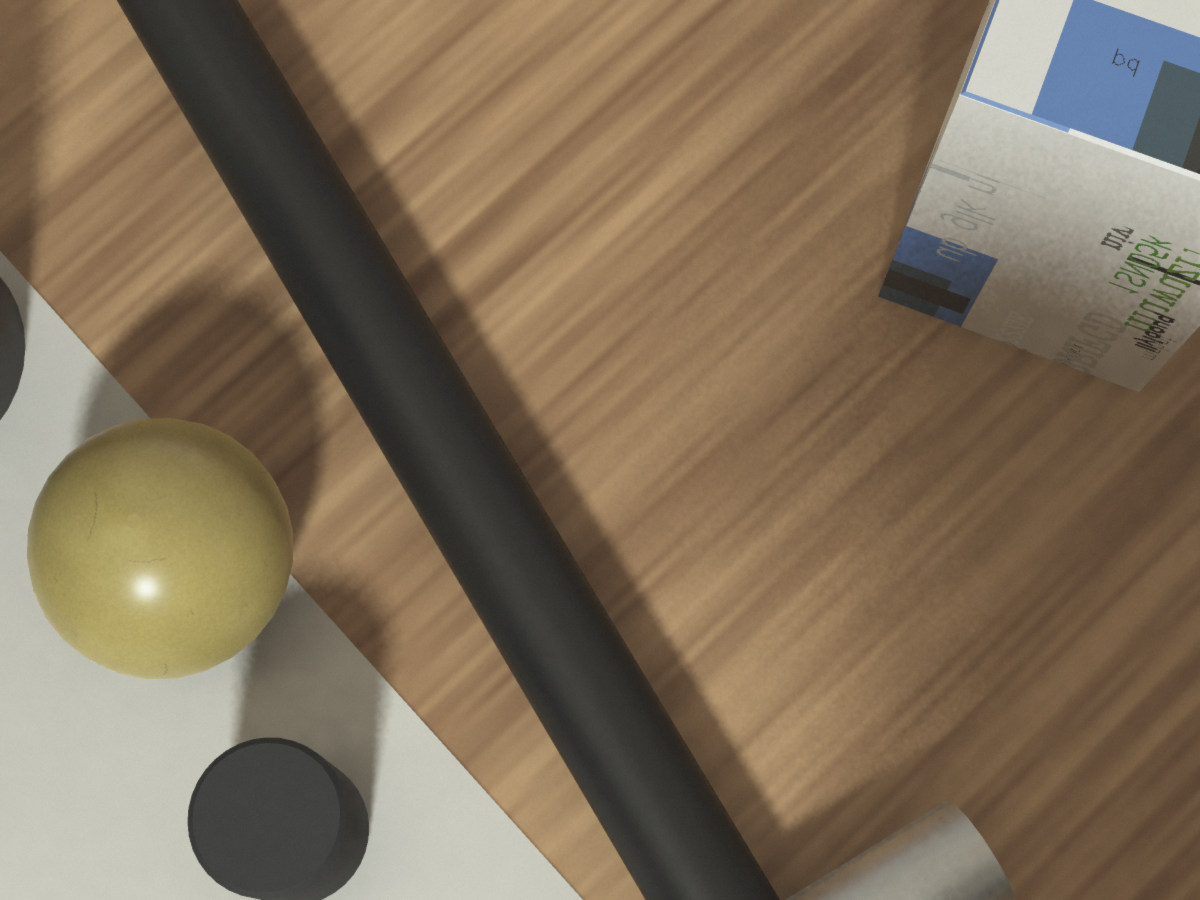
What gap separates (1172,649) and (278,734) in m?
0.205

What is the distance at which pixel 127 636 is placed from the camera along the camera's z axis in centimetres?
43.7

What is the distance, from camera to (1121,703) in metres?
0.479

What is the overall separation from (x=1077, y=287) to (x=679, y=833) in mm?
144

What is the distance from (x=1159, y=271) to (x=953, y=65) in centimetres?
11.1

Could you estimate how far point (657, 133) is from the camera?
1.683 feet

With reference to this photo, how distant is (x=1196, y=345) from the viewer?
19.67 inches

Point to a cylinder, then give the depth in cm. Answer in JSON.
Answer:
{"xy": [277, 822], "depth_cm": 42.9}

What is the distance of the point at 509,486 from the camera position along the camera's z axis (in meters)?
0.468

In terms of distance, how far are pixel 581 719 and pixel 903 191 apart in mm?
153

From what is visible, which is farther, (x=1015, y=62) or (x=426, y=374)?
(x=426, y=374)

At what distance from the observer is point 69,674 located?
1.578ft

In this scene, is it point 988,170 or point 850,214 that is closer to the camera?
point 988,170

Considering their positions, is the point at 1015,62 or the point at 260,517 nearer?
the point at 1015,62

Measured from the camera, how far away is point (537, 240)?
1.661 feet

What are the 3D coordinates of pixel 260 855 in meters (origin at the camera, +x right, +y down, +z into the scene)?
(-0.069, 0.082, 0.428)

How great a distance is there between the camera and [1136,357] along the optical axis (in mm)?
476

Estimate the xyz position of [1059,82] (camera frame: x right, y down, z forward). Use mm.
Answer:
(84, -67, 386)
